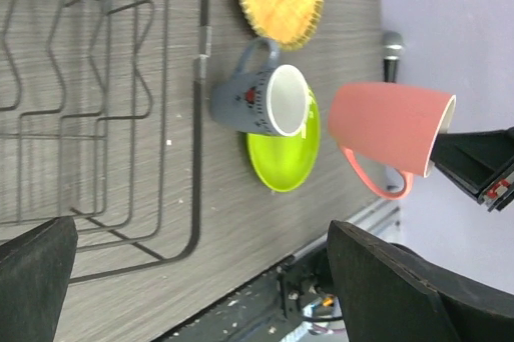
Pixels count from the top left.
If the robot turns its camera a little to the right, does the pink mug move toward the middle of the view? -> yes
Suppose the picture is rotated 180 degrees. Which side of the gripper would the pink mug then be on, left or right? -> left
